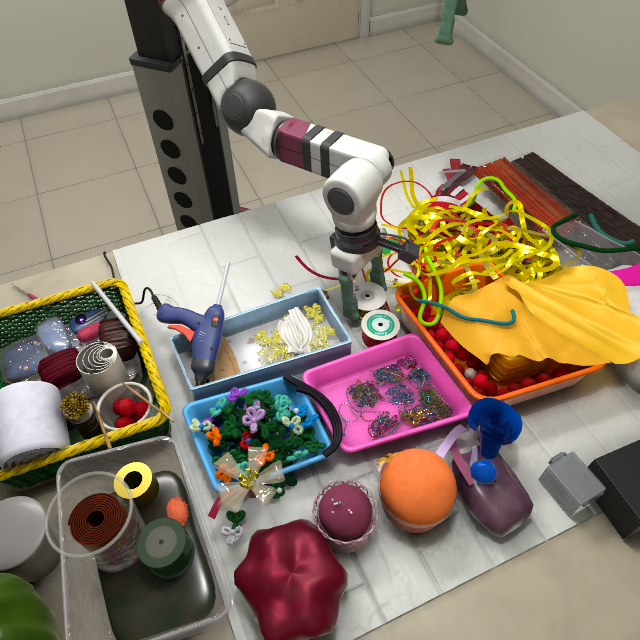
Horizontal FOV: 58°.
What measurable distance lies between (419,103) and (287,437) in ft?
7.571

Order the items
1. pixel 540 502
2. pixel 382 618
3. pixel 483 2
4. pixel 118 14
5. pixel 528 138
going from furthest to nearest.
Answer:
pixel 483 2, pixel 118 14, pixel 528 138, pixel 540 502, pixel 382 618

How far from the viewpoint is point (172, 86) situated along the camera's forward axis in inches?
50.48

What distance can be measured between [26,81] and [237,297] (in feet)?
7.260

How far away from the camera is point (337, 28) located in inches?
118.83

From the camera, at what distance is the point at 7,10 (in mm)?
2358

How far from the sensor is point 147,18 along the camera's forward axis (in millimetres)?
1190

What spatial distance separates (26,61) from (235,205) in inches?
58.87

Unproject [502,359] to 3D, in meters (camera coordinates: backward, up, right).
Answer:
(-0.844, -0.058, 0.266)

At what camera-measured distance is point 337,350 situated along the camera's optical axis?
0.889m

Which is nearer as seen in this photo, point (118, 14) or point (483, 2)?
point (118, 14)

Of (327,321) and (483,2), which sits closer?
(327,321)

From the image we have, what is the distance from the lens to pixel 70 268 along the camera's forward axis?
3.460 feet

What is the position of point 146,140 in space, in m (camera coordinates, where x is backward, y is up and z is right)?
(-2.557, 0.793, -0.766)

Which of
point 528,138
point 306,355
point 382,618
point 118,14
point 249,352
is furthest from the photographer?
point 118,14

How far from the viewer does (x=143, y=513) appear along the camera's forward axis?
74.2 cm

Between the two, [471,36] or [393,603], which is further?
[471,36]

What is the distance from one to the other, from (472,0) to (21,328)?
2866mm

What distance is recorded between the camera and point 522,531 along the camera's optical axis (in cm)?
75.2

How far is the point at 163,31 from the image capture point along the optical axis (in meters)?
1.201

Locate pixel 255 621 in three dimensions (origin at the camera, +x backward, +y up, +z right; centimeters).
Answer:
(-68.9, -35.9, -7.7)

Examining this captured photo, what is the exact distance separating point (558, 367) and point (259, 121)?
59.9 cm

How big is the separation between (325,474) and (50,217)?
74.52 inches
